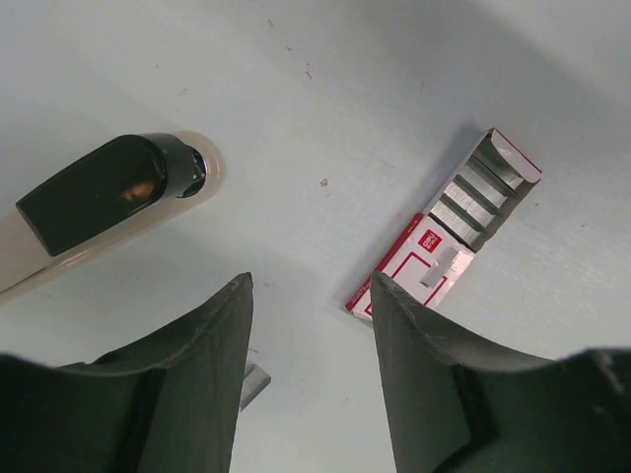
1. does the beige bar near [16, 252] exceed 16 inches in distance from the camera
no
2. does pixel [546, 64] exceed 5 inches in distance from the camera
yes
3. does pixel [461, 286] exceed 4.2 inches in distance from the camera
yes
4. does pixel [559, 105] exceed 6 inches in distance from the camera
yes
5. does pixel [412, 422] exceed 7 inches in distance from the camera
no
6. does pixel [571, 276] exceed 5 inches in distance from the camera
yes
